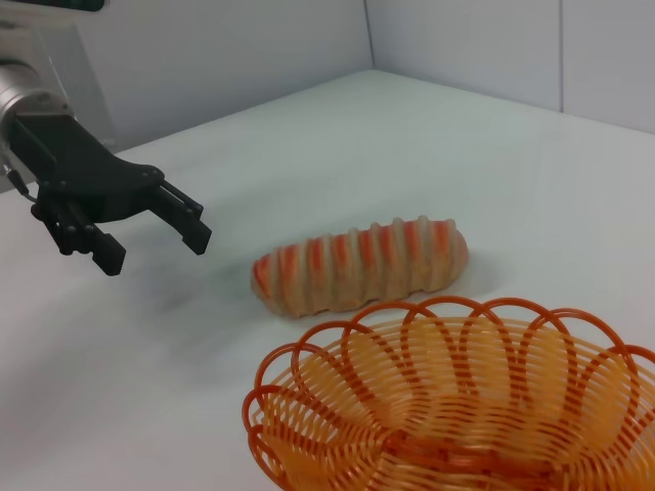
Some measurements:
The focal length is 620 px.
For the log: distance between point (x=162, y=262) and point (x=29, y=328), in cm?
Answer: It's about 11.5 centimetres.
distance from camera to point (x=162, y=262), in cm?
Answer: That's 54.0 centimetres.
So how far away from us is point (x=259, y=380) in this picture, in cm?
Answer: Close to 36.1 centimetres.
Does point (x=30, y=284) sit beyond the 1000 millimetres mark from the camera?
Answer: No.
